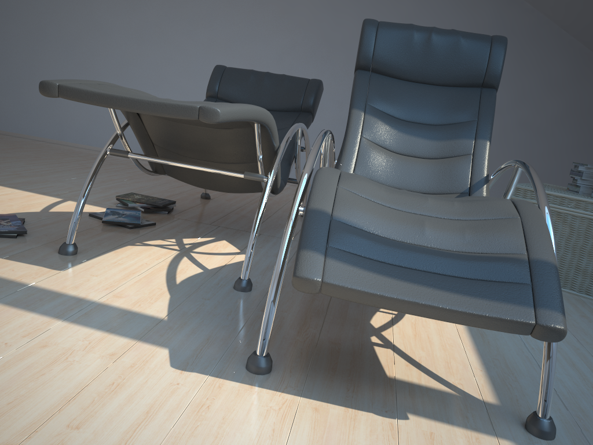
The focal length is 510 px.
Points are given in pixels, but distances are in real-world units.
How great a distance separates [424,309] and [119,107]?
44.5 inches

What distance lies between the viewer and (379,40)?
261 centimetres

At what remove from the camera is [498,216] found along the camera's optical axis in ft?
4.90

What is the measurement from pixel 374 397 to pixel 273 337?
406mm

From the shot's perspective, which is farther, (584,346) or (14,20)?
(14,20)

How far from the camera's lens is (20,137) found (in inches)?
223

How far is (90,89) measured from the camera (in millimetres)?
1663

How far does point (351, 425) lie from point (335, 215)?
0.54 meters

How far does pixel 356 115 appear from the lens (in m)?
2.47

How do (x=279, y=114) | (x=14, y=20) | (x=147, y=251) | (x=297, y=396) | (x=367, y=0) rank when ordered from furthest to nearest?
(x=14, y=20)
(x=367, y=0)
(x=279, y=114)
(x=147, y=251)
(x=297, y=396)

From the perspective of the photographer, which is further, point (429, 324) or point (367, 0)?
point (367, 0)

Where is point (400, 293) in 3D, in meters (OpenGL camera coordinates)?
(0.24, -0.16, -1.18)

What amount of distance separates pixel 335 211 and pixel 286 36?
13.1ft

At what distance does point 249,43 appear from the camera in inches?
200

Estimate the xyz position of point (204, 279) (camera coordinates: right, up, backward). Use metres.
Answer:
(-0.37, -0.23, -2.09)

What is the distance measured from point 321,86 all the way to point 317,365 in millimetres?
2274

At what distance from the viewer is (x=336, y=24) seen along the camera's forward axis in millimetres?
4914

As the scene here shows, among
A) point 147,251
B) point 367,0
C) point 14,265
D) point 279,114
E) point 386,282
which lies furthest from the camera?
point 367,0

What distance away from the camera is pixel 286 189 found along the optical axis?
4891mm

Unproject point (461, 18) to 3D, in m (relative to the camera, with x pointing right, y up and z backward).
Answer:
(1.52, 1.88, -4.73)

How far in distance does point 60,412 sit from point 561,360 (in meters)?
1.63

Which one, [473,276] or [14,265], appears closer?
[473,276]

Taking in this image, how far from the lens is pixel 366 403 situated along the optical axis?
1.35 meters
